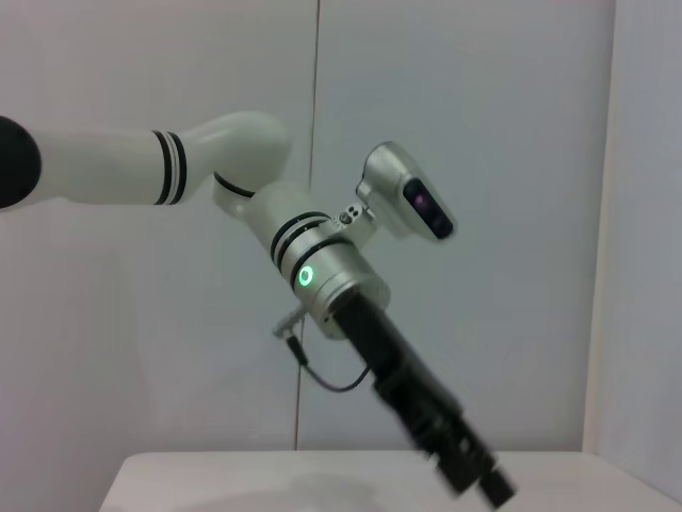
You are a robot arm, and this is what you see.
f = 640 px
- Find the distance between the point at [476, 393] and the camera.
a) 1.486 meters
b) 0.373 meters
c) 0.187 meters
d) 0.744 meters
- d
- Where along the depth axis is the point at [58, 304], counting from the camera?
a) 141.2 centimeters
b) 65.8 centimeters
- b
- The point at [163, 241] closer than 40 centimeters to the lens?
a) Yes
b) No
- b
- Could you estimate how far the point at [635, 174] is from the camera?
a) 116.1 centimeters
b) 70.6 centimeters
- b
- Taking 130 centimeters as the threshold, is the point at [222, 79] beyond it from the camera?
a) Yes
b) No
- b
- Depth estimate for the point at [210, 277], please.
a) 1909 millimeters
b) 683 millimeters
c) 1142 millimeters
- b
